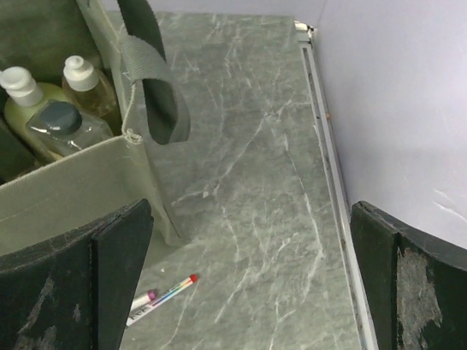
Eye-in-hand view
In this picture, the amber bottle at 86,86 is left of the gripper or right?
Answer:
left
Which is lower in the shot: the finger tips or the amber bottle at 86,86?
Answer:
the finger tips
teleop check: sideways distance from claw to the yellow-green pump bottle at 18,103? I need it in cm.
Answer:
left by 27.9 centimetres
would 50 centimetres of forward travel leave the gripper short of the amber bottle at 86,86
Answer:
nope
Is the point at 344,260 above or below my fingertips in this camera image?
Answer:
below
